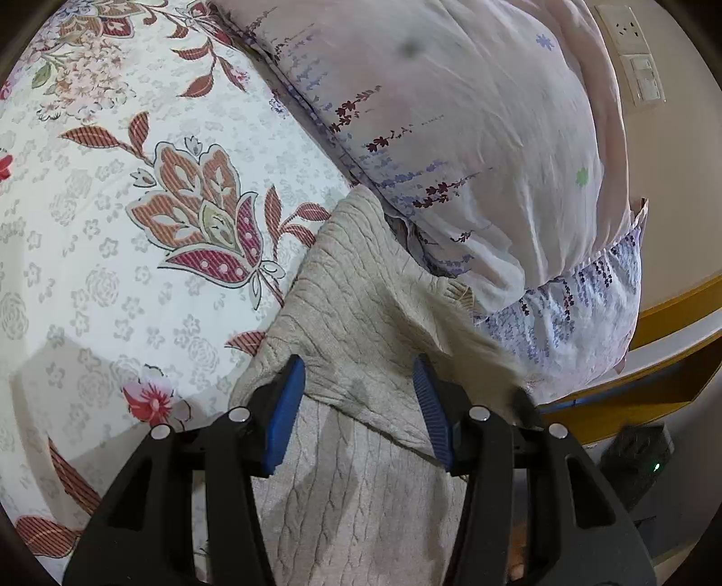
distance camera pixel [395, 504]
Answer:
Maybe 0.148 m.
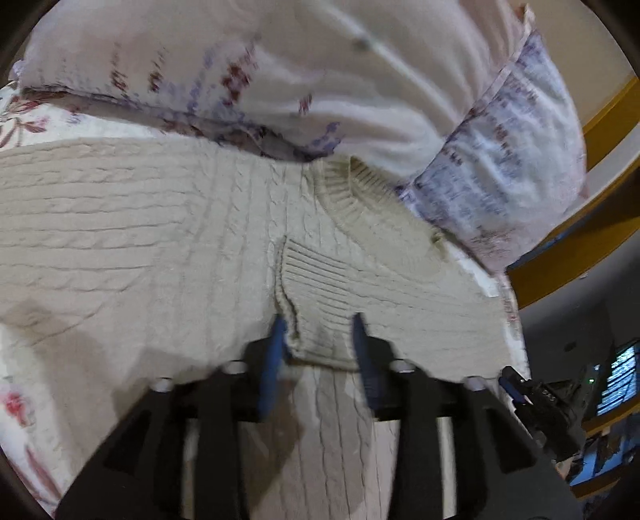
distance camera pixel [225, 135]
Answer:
Maybe 0.182 m.
